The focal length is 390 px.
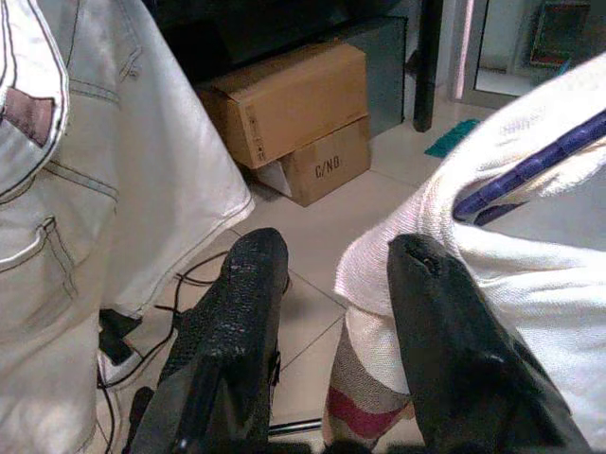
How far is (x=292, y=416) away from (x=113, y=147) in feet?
2.094

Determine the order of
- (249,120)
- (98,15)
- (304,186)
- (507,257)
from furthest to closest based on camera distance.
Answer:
(304,186) → (249,120) → (98,15) → (507,257)

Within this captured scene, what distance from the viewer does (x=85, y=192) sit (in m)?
0.323

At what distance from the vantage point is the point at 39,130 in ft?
0.791

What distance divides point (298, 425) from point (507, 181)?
0.777 metres

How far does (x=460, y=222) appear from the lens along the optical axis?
0.096 m

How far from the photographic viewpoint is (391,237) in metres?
0.109

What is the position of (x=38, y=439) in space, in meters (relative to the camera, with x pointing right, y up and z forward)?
(-0.304, -0.240, 0.435)

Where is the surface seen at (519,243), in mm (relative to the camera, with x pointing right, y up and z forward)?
(54, -4, 98)

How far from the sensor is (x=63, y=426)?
0.447 meters

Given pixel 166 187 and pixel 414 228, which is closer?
pixel 414 228

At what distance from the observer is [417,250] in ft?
0.275

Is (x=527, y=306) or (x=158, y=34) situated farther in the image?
(x=158, y=34)

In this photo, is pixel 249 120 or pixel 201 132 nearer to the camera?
pixel 201 132

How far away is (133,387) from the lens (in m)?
0.861

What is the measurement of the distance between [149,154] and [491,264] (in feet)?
1.375

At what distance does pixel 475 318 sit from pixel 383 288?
5.1cm

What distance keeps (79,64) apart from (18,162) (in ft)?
0.439

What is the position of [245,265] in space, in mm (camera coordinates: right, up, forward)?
(-12, -7, 76)

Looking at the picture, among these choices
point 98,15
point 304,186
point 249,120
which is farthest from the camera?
point 304,186

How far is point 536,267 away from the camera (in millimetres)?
98

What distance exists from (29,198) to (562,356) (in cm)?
29.0

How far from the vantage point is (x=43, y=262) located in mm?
277
